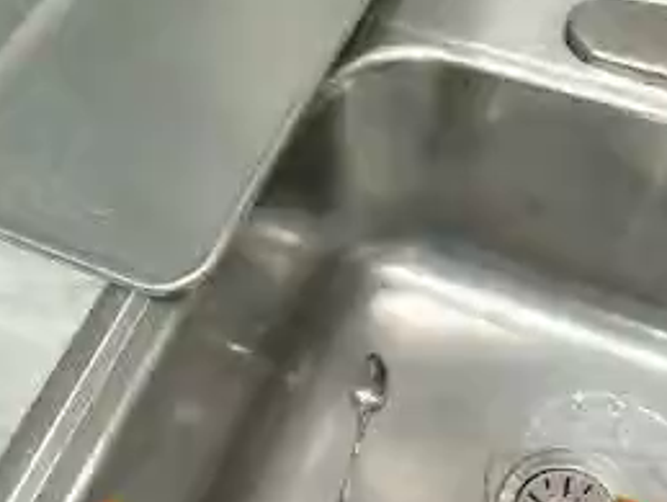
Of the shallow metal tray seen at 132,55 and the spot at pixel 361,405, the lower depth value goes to the shallow metal tray seen at 132,55.
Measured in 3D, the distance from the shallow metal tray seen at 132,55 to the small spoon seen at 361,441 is 12.9 inches.
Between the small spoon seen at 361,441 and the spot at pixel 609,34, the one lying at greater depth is the small spoon seen at 361,441.
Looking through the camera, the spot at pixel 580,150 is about 16.4 inches away.
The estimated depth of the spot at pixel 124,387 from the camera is 12.6 inches.
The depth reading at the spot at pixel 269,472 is 19.0 inches.
